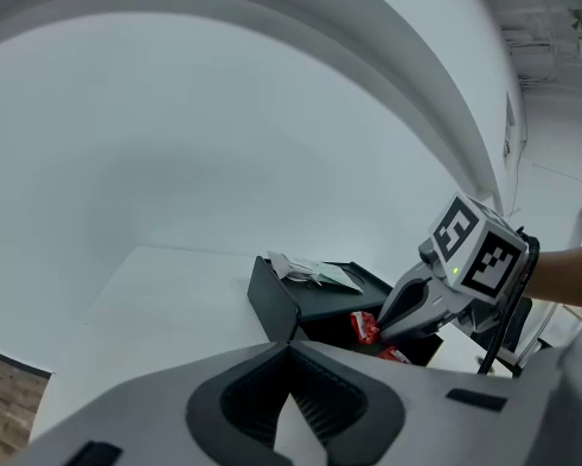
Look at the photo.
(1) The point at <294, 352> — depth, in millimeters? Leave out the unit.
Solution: 87
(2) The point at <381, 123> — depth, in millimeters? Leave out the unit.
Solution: 531
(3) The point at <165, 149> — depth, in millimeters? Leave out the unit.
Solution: 333
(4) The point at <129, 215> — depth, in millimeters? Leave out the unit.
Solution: 333
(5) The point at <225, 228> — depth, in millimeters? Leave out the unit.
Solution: 436
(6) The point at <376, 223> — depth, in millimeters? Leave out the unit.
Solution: 646
